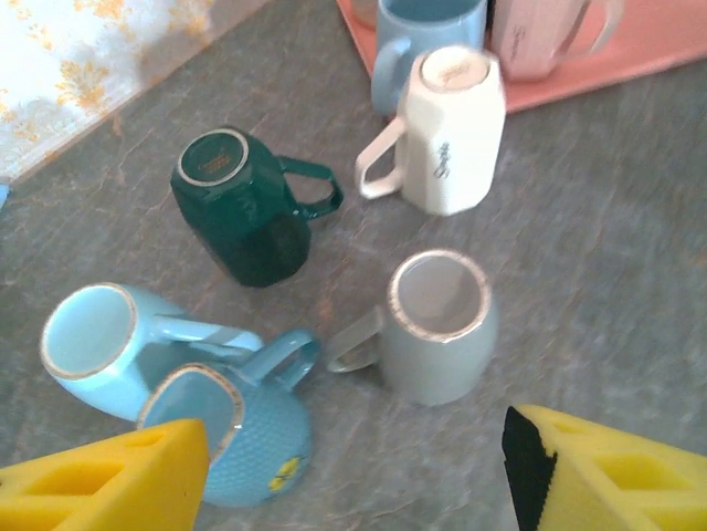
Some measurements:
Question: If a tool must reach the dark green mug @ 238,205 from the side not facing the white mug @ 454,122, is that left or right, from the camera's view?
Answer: left

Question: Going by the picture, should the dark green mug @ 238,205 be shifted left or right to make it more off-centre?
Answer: left

